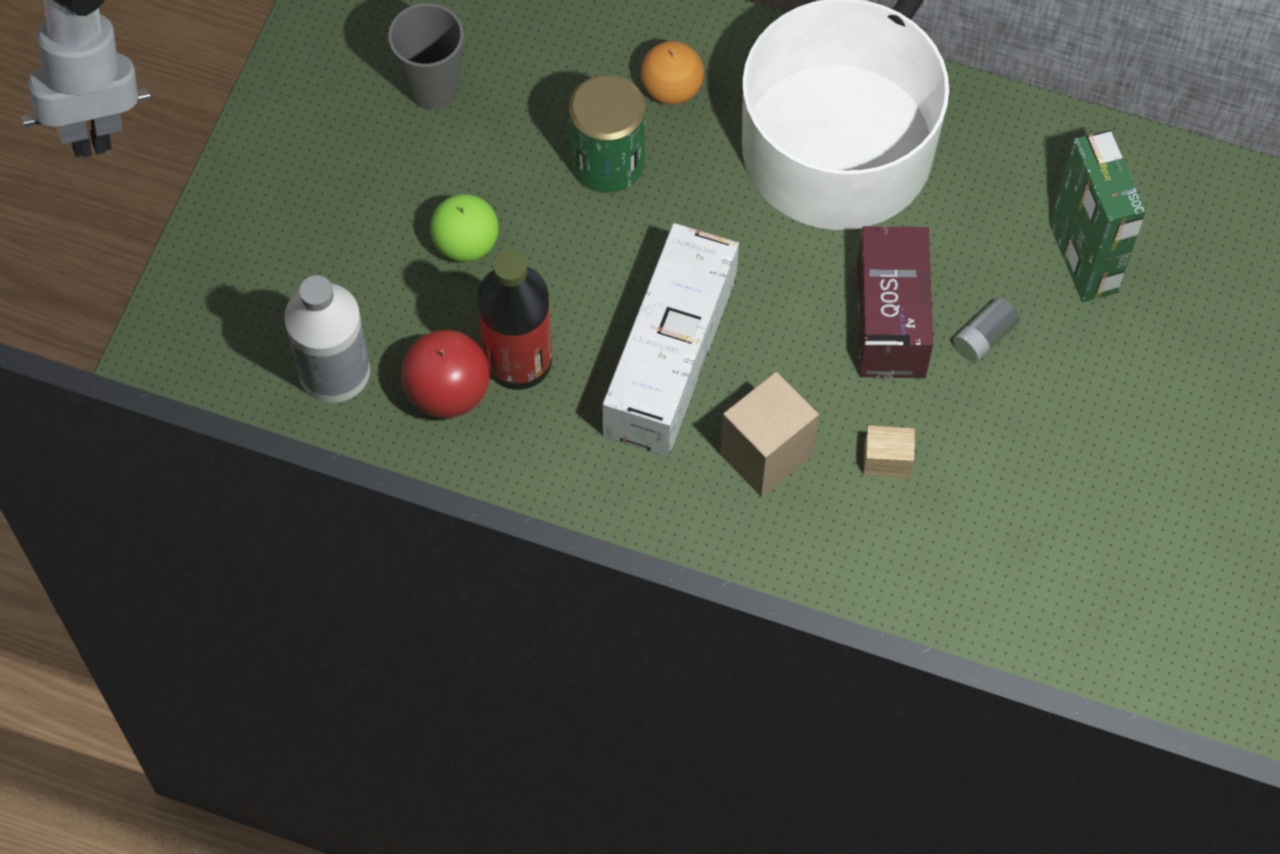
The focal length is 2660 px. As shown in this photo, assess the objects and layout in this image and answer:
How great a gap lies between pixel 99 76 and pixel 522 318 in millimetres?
437

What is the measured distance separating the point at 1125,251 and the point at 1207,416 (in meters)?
0.180

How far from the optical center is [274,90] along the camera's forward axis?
271.9cm

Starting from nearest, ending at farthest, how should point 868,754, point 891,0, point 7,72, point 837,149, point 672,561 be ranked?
point 868,754
point 672,561
point 837,149
point 891,0
point 7,72

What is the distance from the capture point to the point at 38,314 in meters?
3.579

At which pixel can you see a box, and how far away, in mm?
(1096, 215), 2500 mm

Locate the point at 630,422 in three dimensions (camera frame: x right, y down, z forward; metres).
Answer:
(-0.009, -0.004, 2.505)

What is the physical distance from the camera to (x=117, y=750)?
10.892 feet

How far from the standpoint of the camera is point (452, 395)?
2504 mm

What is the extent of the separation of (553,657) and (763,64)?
0.688 metres

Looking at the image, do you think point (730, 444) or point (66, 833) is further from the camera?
point (66, 833)

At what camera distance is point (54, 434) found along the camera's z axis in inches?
88.64

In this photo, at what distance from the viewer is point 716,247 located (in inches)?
100.79

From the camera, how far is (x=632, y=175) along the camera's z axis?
8.701ft

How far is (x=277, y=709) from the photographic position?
276.8 cm

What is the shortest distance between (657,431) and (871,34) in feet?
1.585

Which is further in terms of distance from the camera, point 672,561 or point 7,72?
point 7,72

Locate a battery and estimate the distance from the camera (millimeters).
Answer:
(986,329), 2568 millimeters

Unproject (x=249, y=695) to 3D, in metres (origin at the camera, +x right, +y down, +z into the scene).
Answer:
(-0.405, 0.278, 2.757)
